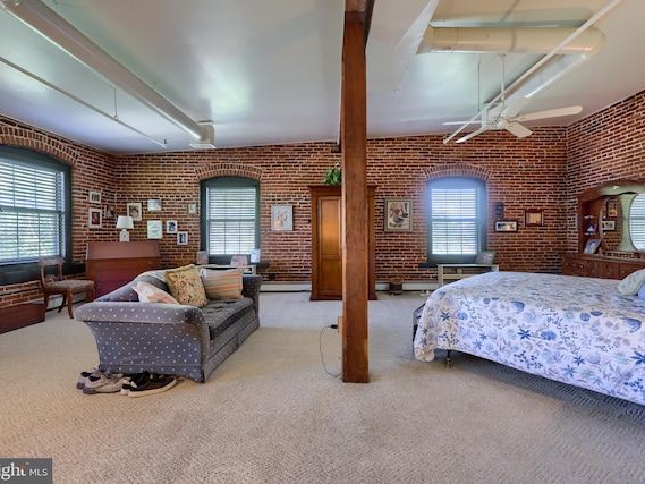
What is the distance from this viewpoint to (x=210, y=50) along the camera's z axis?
308 centimetres

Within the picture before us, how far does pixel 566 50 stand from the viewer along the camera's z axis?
9.36 ft

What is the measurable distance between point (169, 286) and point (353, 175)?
2173mm

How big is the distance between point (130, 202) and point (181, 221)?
1090mm

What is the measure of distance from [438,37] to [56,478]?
4.03 m

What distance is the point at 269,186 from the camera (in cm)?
638

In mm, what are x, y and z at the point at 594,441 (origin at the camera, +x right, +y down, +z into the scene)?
(1581, 1156, 1739)

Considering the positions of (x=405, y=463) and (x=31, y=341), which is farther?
(x=31, y=341)

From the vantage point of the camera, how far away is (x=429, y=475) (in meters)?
1.53

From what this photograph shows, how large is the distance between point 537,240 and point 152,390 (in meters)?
6.67

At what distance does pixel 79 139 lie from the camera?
560 centimetres

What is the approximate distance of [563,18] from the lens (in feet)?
9.33

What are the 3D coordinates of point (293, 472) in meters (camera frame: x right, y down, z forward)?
(-0.14, 1.16, 1.59)

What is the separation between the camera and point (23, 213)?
16.1 ft

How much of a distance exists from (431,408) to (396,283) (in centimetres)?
400

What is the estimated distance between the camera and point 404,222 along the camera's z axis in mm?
6154

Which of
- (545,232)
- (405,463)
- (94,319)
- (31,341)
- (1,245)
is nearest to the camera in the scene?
(405,463)

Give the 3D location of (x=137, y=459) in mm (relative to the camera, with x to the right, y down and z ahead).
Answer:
(-982, 1163, 1722)

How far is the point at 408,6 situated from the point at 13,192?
578 centimetres

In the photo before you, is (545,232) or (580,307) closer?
(580,307)

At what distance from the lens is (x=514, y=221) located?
19.6 ft

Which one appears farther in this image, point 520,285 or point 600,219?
point 600,219

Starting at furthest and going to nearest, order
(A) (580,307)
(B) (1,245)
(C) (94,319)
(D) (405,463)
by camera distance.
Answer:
(B) (1,245)
(C) (94,319)
(A) (580,307)
(D) (405,463)
